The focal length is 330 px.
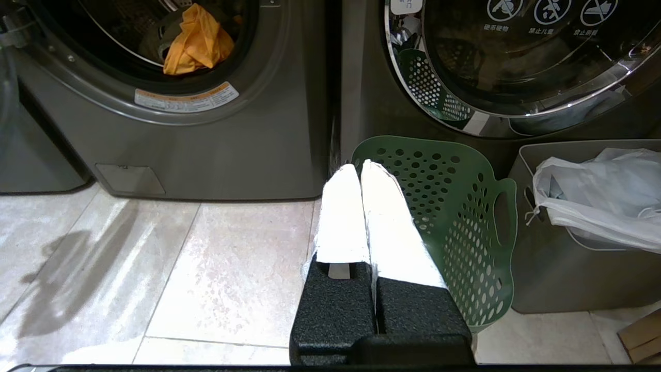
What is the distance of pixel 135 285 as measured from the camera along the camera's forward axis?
81.4 centimetres

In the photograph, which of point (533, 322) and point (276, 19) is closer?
point (276, 19)

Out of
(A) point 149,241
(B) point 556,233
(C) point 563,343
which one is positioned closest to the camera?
(B) point 556,233

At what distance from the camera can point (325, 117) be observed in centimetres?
79.2

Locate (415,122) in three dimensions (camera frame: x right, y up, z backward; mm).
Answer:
(180, 135, -732)

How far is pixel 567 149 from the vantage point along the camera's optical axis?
2.411ft

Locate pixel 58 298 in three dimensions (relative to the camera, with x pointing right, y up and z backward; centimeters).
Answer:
(-65.9, -27.3, -79.3)

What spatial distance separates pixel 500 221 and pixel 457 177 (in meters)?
0.18

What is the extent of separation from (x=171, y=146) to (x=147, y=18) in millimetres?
309

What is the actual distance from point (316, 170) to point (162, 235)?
457 mm

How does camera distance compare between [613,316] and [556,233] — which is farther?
[613,316]

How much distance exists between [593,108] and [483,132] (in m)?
0.21

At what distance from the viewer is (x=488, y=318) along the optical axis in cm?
52.6

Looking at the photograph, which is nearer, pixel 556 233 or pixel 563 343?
pixel 556 233

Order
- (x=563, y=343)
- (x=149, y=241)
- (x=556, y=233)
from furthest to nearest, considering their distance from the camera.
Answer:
1. (x=149, y=241)
2. (x=563, y=343)
3. (x=556, y=233)

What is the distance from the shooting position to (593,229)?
1.861 ft

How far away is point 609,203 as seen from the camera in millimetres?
605

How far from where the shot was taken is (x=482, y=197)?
67.0 cm

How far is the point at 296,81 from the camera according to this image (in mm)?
704

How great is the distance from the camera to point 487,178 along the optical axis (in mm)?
663

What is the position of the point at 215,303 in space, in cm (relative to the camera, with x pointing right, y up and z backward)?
(-27.7, -28.0, -78.4)

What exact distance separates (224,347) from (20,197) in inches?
33.09

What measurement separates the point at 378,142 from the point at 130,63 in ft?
1.96
